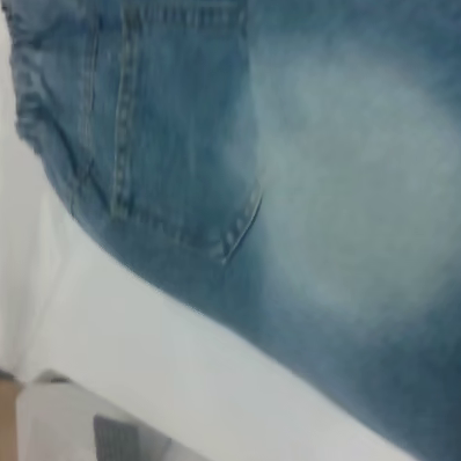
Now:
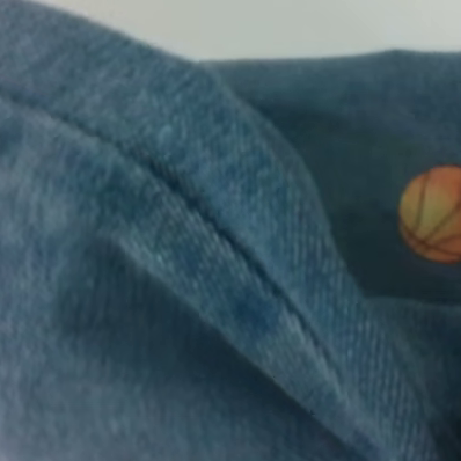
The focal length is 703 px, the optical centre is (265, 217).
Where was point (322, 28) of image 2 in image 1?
out of view
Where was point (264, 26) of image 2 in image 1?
out of view
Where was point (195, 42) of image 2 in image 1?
out of view
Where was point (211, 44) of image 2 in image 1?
out of view
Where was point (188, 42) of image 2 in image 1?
out of view
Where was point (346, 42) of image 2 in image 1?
out of view
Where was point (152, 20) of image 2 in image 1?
out of view
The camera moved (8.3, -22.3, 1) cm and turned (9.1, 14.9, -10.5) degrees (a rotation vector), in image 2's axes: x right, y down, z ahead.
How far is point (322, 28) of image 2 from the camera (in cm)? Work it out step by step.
In image 1: out of view, so can't triangulate
Estimated depth ≈ 30.6 cm
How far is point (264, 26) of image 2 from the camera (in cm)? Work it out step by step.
In image 1: out of view, so can't triangulate
Estimated depth ≈ 32.6 cm
